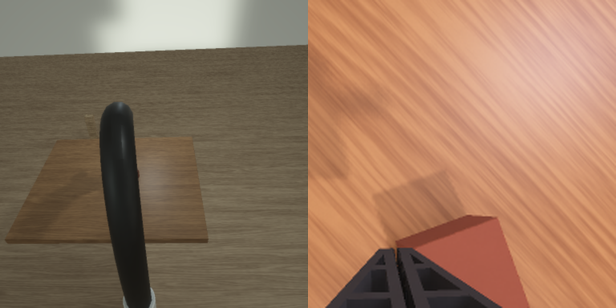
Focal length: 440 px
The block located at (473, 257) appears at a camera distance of 18.9cm.
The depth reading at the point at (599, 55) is 26.7cm.
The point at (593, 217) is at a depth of 25.4cm.
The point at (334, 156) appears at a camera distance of 21.4cm.
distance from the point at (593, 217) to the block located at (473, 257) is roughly 9.2cm
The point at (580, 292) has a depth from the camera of 24.7cm.
